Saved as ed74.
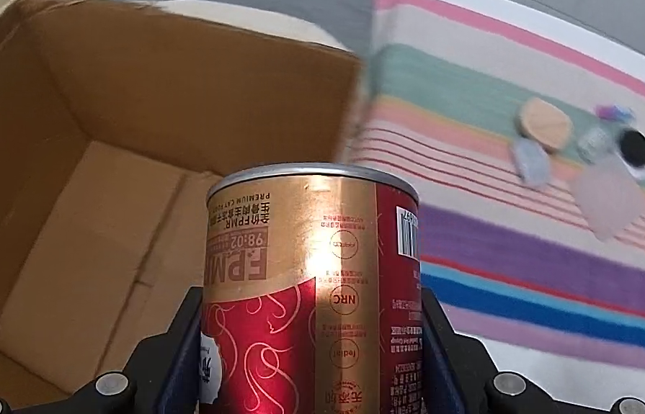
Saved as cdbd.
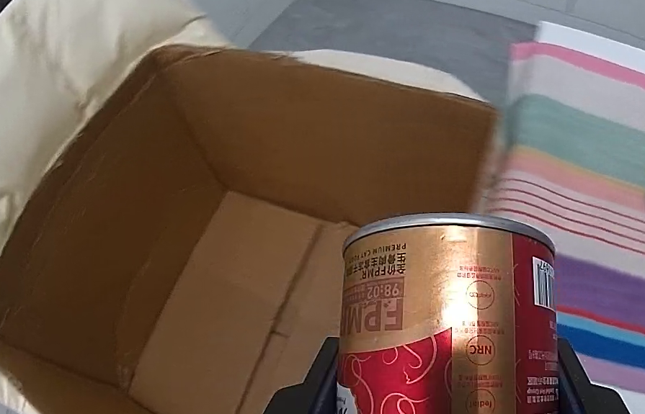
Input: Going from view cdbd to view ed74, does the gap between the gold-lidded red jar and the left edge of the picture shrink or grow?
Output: Shrink.
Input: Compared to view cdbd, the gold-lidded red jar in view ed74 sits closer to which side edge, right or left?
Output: Left.
